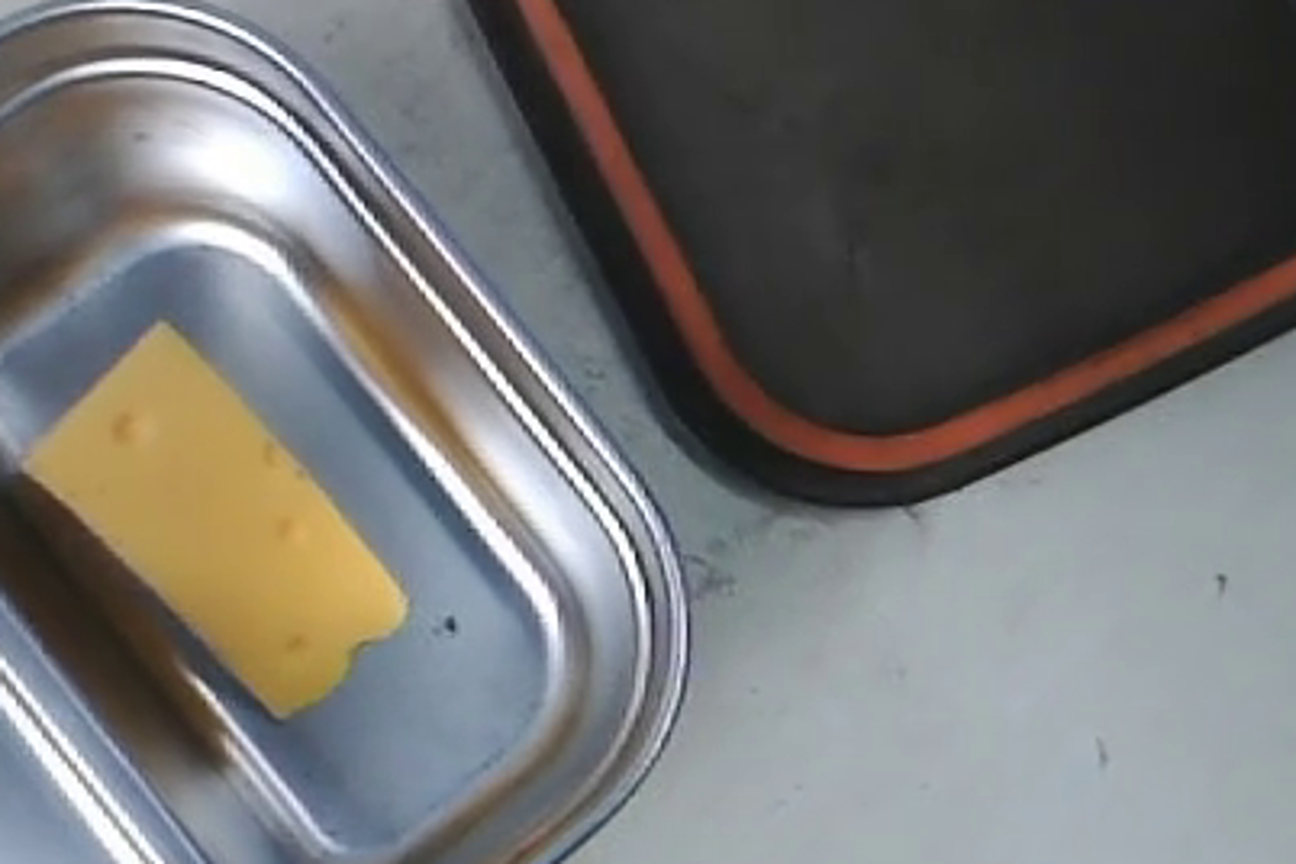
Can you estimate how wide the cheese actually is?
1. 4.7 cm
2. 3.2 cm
2

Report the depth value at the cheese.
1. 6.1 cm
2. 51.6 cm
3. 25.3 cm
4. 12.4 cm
3

